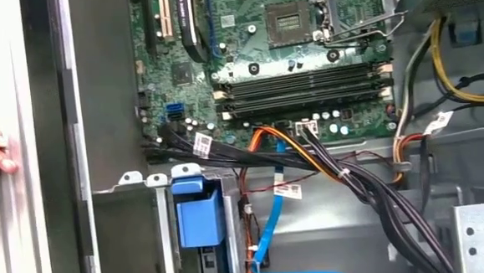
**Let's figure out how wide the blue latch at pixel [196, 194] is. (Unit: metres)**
About 0.029 m across.

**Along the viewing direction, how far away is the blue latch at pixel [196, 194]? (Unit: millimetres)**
I'd say 196 mm.

